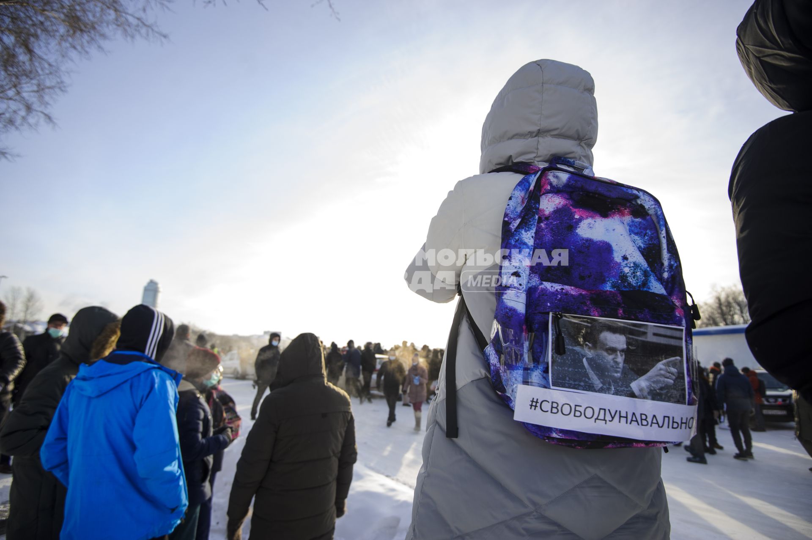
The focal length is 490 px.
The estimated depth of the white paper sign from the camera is 78 cm.
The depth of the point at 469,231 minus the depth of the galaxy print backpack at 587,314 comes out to 14 cm.
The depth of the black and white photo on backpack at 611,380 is 79 cm.
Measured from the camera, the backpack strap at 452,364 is 92 cm away.
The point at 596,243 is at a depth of 86 cm.
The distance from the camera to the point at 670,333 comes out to 82 cm.
